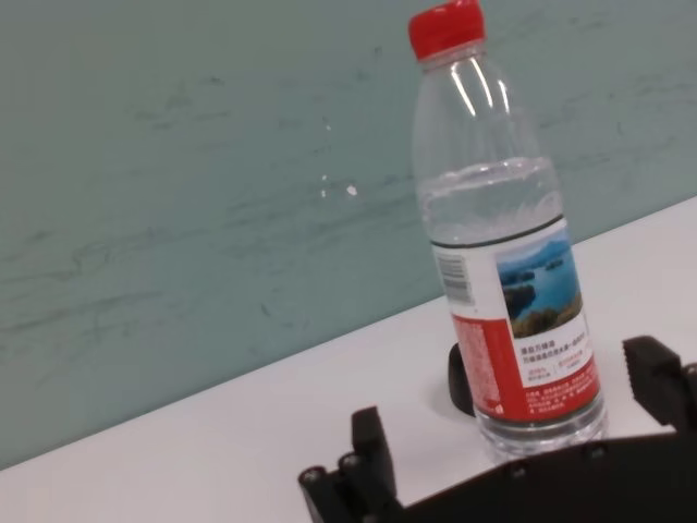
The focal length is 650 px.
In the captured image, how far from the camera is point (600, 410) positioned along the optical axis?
314 millimetres

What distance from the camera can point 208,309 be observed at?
0.548 m

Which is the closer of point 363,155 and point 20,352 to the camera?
point 20,352

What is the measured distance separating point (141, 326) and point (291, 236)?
0.143 metres

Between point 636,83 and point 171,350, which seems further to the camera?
point 636,83

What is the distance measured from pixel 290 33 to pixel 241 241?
17.5 cm

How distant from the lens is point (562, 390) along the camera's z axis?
299mm

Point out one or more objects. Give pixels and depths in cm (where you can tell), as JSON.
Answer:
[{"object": "teal wall", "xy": [208, 175], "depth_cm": 53.2}, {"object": "button", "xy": [460, 377]}, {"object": "bottle", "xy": [503, 241], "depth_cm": 28.2}, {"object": "label", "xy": [522, 332], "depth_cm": 29.2}, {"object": "white table", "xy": [252, 437], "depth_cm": 45.0}]

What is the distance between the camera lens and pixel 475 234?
0.285 meters

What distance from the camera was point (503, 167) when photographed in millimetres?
280

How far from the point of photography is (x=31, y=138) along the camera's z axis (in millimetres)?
482

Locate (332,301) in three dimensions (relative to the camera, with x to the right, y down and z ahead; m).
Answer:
(-0.021, 0.025, 0.587)

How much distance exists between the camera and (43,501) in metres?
0.441

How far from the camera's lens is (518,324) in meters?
0.292

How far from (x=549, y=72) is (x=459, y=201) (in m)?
0.406

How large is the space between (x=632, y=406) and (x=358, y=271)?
0.282 metres

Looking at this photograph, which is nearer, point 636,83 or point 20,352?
point 20,352

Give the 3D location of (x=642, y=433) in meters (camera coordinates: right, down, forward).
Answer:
(0.147, 0.082, 0.341)
